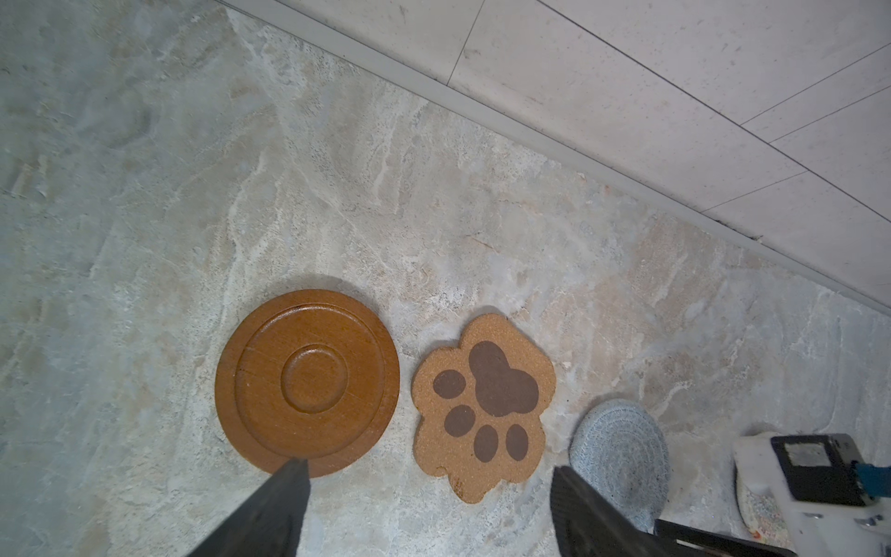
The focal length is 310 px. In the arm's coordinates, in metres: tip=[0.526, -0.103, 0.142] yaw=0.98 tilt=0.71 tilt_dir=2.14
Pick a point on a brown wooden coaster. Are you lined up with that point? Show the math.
Brown wooden coaster: at (307, 370)
Where the gripper would land if it went straight down: (375, 403)
Offset right in the image ≈ -0.044 m
Offset up in the image ≈ 0.021 m
Image right, in the arm's axes = (cos(yaw), sin(yaw)) = (cos(0.98), sin(0.98)) = (0.557, 0.830)
Image up, in the arm's axes = (-sin(yaw), cos(yaw)) = (-0.830, 0.557)
Move = offset right * image right + offset up * image up = -0.044 * (0.557, 0.830) + 0.021 * (-0.830, 0.557) = (-0.042, -0.025) m
Goal = tip + move = (0.526, -0.103) + (-0.042, -0.025) = (0.484, -0.128) m
Length of the move = sqrt((-0.042)^2 + (-0.025)^2) = 0.049 m
Lined up (within 0.02 m)? 0.049 >= 0.02, so no
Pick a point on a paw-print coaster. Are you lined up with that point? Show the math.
Paw-print coaster: at (481, 385)
Where the gripper would land if it went straight down: (375, 403)
Offset right in the image ≈ 0.079 m
Offset up in the image ≈ 0.007 m
Image right, in the arm's axes = (cos(yaw), sin(yaw)) = (cos(0.98), sin(0.98)) = (0.557, 0.830)
Image up, in the arm's axes = (-sin(yaw), cos(yaw)) = (-0.830, 0.557)
Move = offset right * image right + offset up * image up = 0.079 * (0.557, 0.830) + 0.007 * (-0.830, 0.557) = (0.038, 0.069) m
Goal = tip + move = (0.526, -0.103) + (0.038, 0.069) = (0.564, -0.034) m
Length of the move = sqrt(0.038^2 + 0.069^2) = 0.079 m
Lined up (within 0.02 m)? 0.079 >= 0.02, so no
